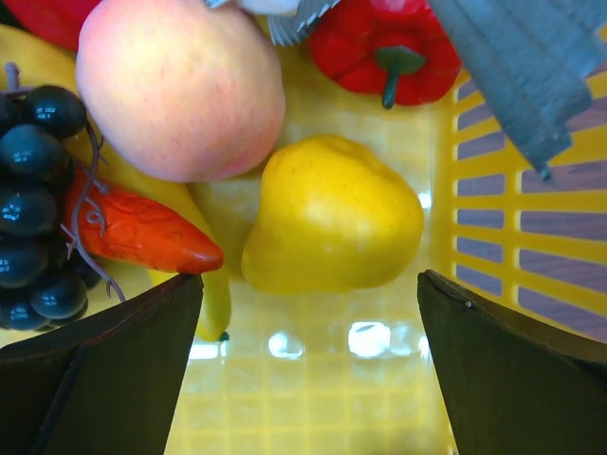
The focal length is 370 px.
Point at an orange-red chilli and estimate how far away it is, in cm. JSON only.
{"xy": [137, 232], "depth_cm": 13.3}
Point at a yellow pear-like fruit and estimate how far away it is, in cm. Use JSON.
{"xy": [332, 218], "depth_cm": 14.4}
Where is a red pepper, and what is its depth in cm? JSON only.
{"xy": [384, 43], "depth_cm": 15.0}
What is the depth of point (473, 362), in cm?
9.8
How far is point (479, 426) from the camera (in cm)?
9.5
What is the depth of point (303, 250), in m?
0.152
